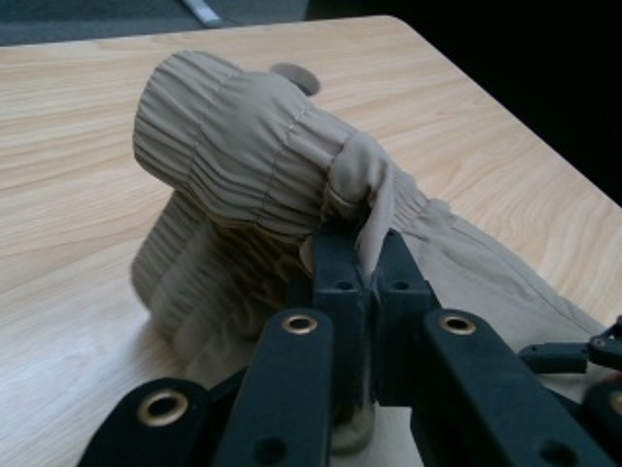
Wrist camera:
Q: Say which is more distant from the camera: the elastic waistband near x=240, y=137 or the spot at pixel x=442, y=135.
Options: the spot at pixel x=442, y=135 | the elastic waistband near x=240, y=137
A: the spot at pixel x=442, y=135
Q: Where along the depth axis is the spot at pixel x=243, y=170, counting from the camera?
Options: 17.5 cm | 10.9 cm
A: 10.9 cm
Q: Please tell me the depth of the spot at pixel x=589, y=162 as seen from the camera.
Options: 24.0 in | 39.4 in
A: 24.0 in
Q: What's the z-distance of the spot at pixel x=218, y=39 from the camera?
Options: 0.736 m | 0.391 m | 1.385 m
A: 0.391 m
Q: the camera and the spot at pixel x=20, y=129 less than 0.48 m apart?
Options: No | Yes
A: Yes
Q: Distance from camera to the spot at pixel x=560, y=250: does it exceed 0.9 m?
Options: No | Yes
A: No
